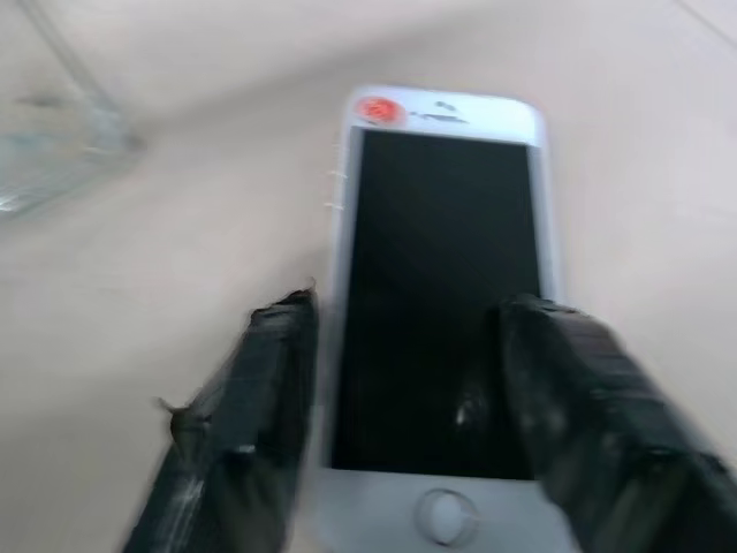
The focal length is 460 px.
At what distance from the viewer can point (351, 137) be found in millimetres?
124

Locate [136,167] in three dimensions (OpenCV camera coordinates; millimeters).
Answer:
(-59, -29, 118)

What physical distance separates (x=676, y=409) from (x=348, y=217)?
3.10 inches

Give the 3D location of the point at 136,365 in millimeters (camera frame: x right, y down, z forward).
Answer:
(-48, 19, 96)

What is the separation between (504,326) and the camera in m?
0.10

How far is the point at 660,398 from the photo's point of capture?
0.200ft

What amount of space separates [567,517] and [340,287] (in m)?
0.06

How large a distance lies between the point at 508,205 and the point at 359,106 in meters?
0.05

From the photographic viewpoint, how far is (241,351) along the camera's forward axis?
7.2 cm

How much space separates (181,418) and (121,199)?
75 mm

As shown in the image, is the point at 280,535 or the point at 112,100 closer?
the point at 280,535

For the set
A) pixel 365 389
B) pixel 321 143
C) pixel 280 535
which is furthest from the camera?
pixel 321 143

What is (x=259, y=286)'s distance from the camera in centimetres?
10.3

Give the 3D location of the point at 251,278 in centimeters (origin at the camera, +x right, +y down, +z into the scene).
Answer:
(-2.5, 0.0, 10.4)

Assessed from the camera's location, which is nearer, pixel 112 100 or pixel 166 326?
pixel 166 326

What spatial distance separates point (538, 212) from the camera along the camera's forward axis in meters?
0.12

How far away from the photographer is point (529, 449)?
0.08 metres

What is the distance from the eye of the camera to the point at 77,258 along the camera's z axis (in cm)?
10.8

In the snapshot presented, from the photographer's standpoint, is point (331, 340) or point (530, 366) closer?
point (530, 366)

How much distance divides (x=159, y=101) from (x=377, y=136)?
0.06 meters

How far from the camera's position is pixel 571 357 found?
6.7 cm

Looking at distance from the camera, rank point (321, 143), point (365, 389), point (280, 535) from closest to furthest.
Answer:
point (280, 535), point (365, 389), point (321, 143)

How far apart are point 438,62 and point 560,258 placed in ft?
0.23
